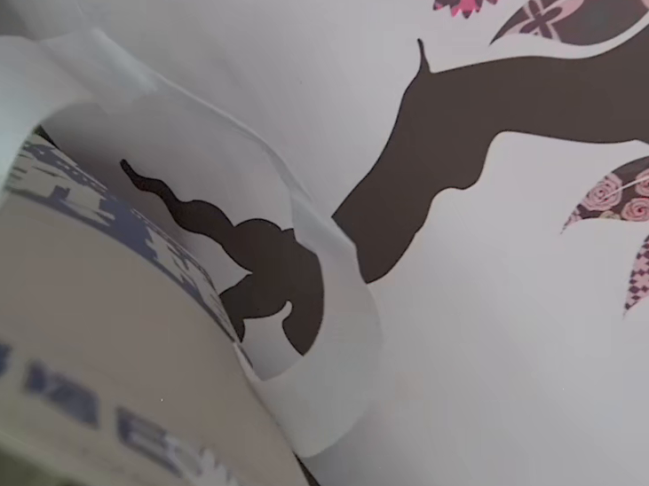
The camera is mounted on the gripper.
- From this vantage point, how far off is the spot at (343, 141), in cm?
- 37.0 centimetres
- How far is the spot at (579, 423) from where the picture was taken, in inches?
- 15.6 inches
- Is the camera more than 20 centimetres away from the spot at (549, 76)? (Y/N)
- Y
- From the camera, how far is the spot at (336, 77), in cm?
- 35.2 centimetres
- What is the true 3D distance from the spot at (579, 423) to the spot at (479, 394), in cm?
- 6.5 centimetres
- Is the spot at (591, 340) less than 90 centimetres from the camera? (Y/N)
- Y
